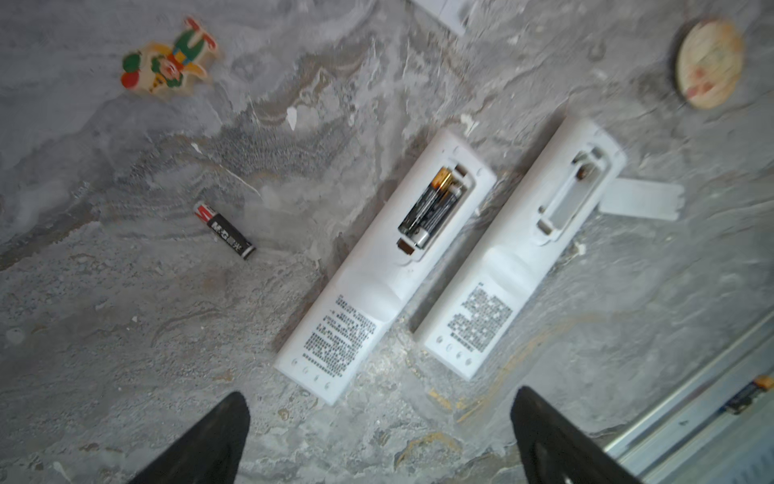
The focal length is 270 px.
Which side of the battery at pixel (211,217) would you tap to send it toward the middle of the picture, right or left?
Left
If the arm reached for the image centre instead of the battery at pixel (211,217), which way would it need to shift to reach the battery at pixel (211,217), left or right?
Left
